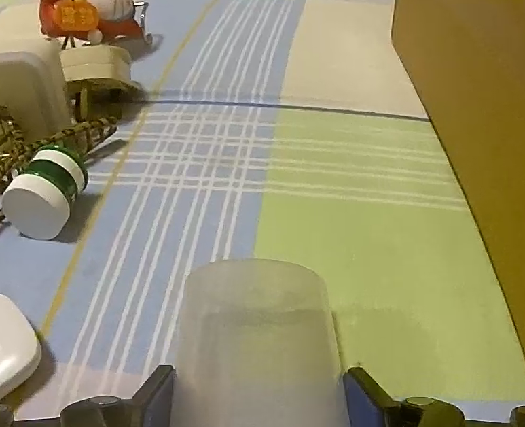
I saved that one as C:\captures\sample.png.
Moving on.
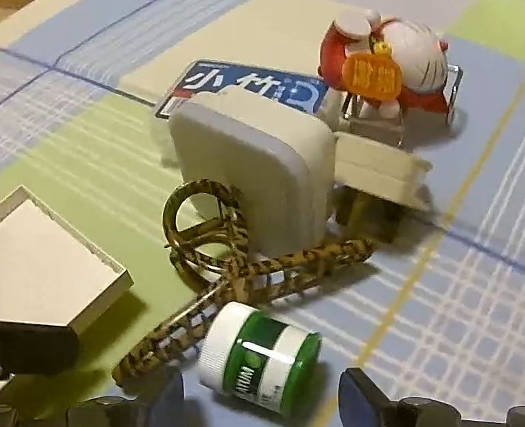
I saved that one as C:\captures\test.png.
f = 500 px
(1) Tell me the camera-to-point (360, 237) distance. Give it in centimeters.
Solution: About 21.1cm
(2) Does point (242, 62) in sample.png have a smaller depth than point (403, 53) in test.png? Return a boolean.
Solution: False
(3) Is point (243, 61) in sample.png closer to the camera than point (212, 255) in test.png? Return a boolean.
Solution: False
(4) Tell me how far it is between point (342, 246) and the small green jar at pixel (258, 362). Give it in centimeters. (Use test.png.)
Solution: About 6.3cm
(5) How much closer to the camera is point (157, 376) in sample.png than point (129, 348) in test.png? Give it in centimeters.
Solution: 6.3cm
